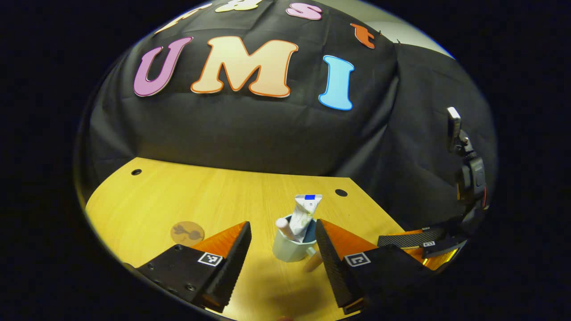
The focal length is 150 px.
range the white toothpaste tube at [305, 208] to the wooden desktop at [214, 200] (cm): 29.3
point-to-point distance the wooden handle at [312, 264]–the round brown coaster at [187, 232] (cm): 27.0
camera-to-white toothpaste tube at [305, 208] distance (cm): 21.0
